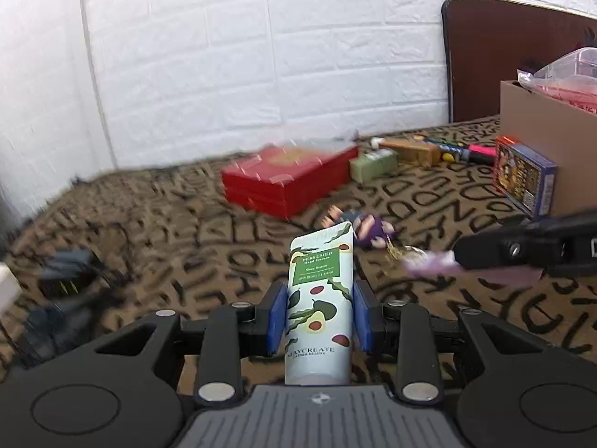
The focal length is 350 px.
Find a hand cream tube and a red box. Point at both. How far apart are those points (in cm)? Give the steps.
Hand cream tube: pixel (321, 309), depth ≈ 12.8 cm
Red box: pixel (280, 181), depth ≈ 32.8 cm
Difference in the image plane ≈ 7.6 cm
Depth difference = 32.8 − 12.8 = 20.0 cm
Distance = √(difference in the image plane² + depth difference²) = √(7.6² + 20.0²) = 21.4 cm
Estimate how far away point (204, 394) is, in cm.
6.0
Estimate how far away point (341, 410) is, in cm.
5.7
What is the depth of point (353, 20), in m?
0.50
